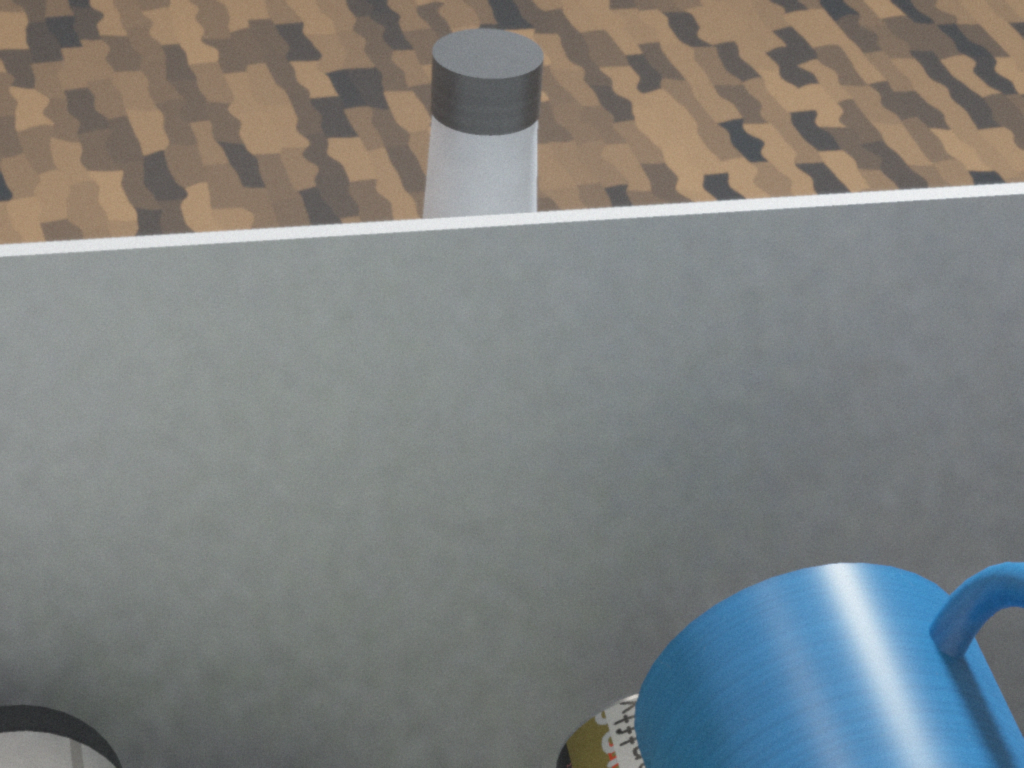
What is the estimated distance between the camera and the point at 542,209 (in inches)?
90.12

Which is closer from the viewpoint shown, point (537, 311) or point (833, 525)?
point (537, 311)

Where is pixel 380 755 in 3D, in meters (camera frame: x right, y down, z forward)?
(-0.037, 0.105, 0.706)

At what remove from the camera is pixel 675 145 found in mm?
2405

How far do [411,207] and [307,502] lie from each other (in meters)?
1.641

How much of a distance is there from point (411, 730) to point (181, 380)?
13.9cm

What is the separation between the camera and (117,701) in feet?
2.213

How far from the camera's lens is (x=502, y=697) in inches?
27.67

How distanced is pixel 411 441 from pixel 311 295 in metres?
0.054

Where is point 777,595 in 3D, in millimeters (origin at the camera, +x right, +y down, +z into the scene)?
(61, 48, 568)

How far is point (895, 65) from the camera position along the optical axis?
2.574m

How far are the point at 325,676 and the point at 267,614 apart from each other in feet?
0.094

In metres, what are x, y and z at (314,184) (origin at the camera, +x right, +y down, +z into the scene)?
(-0.183, -0.185, 2.306)

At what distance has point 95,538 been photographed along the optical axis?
64.3cm

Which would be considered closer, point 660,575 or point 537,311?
point 537,311

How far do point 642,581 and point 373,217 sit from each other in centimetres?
159.3

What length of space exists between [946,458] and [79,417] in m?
0.237

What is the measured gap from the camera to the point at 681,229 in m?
0.627

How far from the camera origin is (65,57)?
98.16 inches

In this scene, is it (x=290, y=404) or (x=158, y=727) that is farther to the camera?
(x=158, y=727)

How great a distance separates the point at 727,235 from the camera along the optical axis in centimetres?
63.1
